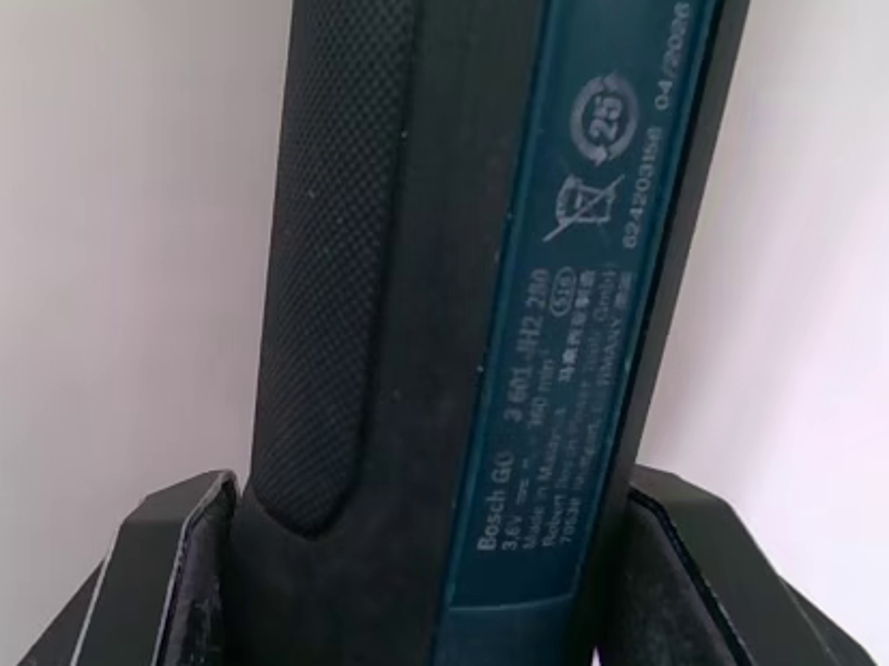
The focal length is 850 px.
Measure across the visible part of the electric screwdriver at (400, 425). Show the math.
True span ≈ 3.3 cm
Endpoints: (256, 408), (633, 453)
Span in pixels = sqrt((633 - 256)^2 + (453 - 408)^2) = 380 px
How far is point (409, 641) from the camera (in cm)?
7.1
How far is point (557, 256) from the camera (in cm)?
6.1
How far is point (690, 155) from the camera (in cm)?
6.3
